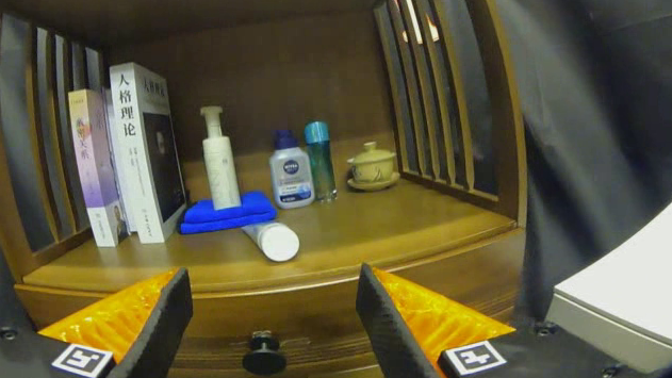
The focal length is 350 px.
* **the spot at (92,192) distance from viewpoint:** 0.357 m
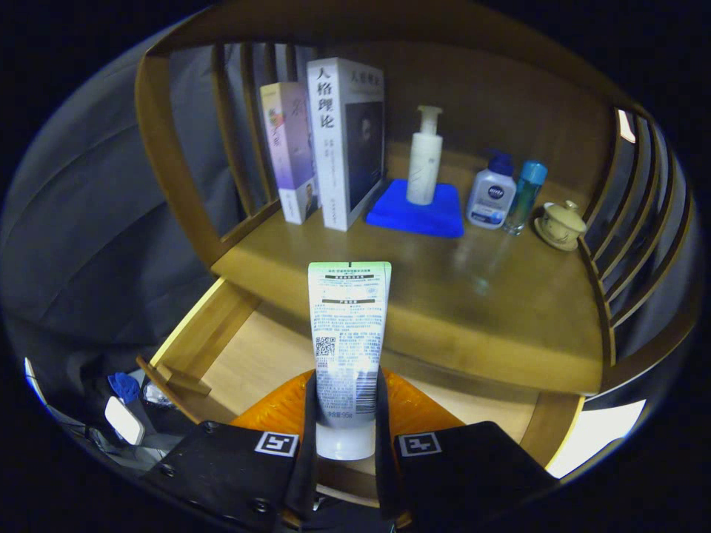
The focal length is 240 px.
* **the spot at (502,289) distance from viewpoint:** 0.241 m
